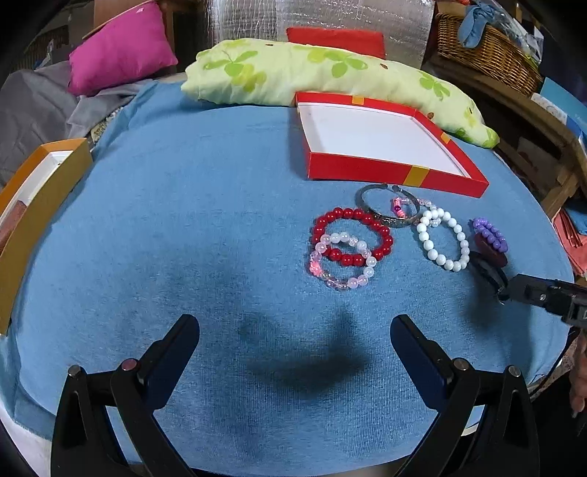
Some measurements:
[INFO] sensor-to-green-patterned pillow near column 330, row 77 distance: 33.5 centimetres
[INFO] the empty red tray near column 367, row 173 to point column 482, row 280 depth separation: 5.9 centimetres
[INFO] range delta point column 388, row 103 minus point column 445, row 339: 23.0 centimetres
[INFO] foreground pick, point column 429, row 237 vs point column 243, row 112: point column 429, row 237
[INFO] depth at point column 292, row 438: 10.3 centimetres
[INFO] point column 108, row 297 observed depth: 14.1 centimetres
